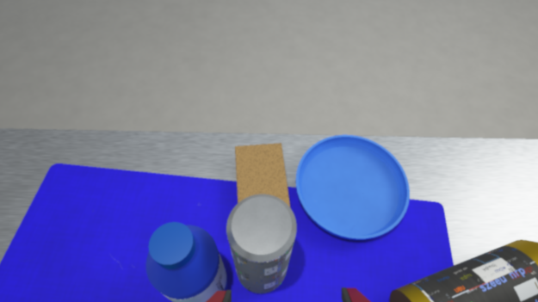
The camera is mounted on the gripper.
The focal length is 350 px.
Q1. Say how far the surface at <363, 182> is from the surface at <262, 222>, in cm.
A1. ~20.3 cm

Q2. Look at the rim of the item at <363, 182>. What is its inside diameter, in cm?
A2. ~12.9 cm

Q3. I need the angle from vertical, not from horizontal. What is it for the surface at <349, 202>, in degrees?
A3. ~90 degrees

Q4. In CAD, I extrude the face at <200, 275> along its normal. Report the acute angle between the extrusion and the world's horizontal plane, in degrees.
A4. ~28 degrees

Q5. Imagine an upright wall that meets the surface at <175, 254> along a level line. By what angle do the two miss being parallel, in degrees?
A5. ~90 degrees

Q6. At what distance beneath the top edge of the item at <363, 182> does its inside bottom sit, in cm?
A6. ~1.5 cm

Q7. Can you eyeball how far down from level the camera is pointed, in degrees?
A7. ~59 degrees

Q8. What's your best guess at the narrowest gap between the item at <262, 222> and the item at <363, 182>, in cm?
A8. ~4.6 cm

